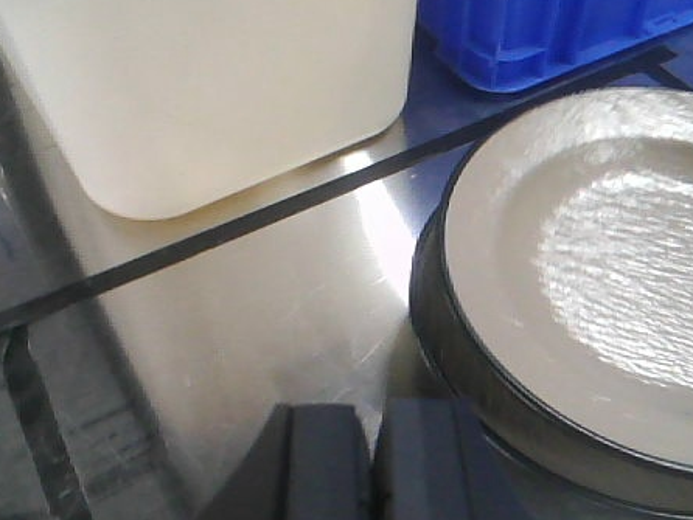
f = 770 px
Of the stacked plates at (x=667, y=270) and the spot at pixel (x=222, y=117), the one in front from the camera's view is the stacked plates at (x=667, y=270).
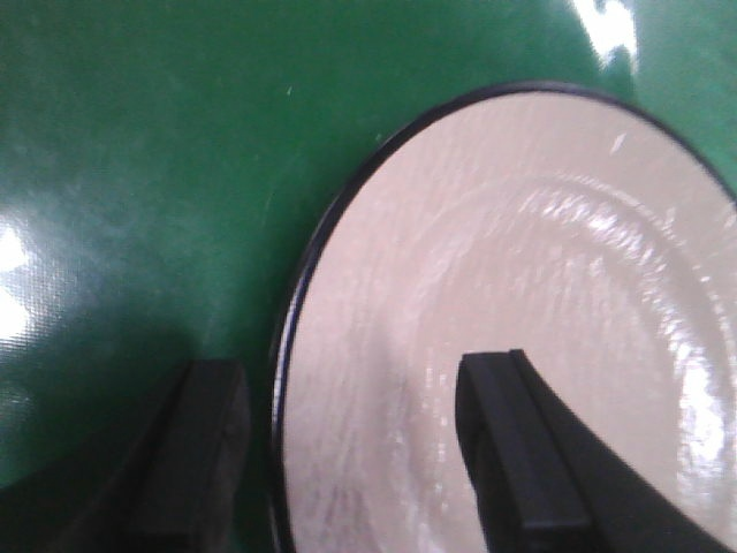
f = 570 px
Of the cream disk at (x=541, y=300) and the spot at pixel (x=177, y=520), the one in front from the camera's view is the spot at pixel (x=177, y=520).
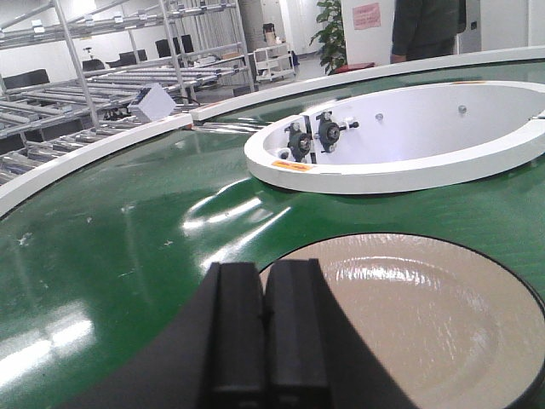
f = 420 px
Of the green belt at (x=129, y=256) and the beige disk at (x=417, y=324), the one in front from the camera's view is the beige disk.
